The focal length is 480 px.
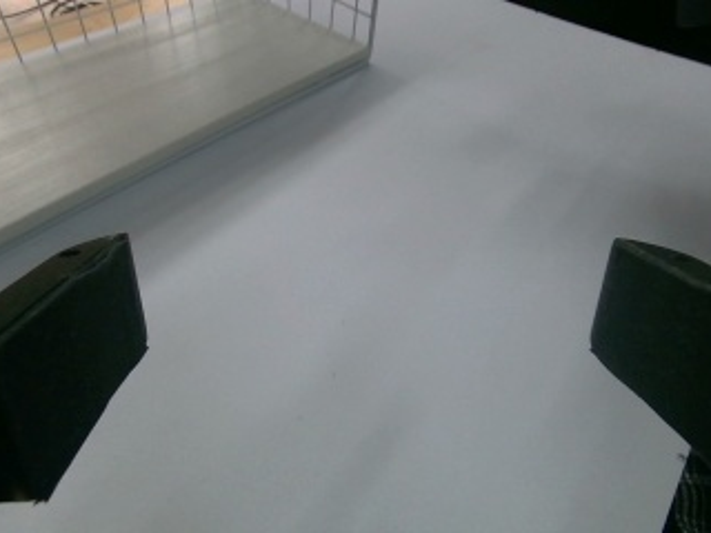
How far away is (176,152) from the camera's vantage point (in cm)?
29.6

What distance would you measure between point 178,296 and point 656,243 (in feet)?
0.906

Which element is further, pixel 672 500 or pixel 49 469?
pixel 672 500

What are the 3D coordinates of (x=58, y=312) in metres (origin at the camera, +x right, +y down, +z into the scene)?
(-0.043, 0.007, 0.067)

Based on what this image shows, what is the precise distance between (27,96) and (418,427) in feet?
1.066

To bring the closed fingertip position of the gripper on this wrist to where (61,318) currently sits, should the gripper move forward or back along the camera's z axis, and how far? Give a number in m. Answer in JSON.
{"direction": "back", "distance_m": 0.044}

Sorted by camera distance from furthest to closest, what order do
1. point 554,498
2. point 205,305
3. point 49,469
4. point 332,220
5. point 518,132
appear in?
point 518,132 → point 332,220 → point 205,305 → point 554,498 → point 49,469

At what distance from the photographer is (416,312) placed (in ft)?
0.793

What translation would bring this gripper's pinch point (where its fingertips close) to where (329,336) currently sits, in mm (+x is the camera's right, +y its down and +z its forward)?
(-17, 31, 115)

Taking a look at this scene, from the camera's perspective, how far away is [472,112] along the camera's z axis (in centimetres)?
37.5

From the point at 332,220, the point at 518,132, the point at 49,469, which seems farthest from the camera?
the point at 518,132

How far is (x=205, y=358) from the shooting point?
212 millimetres

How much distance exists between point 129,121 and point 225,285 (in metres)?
0.145

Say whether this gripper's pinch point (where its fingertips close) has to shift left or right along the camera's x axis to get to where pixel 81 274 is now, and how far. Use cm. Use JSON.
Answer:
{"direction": "left", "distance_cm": 4.8}

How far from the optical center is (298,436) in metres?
0.193

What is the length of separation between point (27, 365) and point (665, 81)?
1.739 feet

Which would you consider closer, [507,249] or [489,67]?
[507,249]

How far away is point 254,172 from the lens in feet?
0.992

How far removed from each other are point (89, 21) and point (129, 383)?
340 mm

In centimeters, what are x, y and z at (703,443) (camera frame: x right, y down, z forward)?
(5.2, 2.7, 7.4)

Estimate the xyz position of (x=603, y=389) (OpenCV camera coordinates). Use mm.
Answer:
(112, 56, 223)

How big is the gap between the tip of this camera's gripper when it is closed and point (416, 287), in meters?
0.143

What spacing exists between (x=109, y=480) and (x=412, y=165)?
245 millimetres

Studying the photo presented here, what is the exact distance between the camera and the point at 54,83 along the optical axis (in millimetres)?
325

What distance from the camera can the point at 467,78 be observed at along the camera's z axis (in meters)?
0.410

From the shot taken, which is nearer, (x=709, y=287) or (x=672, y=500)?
(x=709, y=287)

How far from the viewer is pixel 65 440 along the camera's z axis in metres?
0.068
